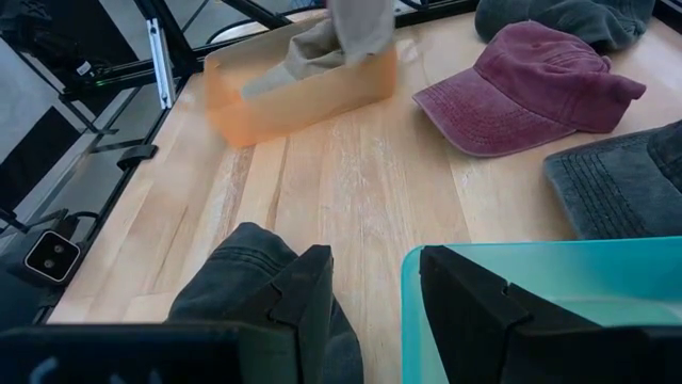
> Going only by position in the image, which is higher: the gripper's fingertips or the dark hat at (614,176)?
The dark hat at (614,176)
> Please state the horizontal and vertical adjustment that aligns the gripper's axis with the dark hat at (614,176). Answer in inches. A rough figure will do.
Right by 8 in; down by 1 in
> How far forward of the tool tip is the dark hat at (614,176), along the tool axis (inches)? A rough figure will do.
6 in
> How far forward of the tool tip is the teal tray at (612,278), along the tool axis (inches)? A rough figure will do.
4 in
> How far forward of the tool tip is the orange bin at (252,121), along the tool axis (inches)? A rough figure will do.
14 in
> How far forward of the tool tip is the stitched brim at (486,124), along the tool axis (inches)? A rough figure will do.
10 in
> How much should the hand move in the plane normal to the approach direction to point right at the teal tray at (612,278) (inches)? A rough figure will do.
Right by 7 in; down by 3 in
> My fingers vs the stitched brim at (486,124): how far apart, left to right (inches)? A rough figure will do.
Right by 5 in
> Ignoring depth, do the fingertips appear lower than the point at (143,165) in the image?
Yes
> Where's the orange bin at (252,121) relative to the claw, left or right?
Left
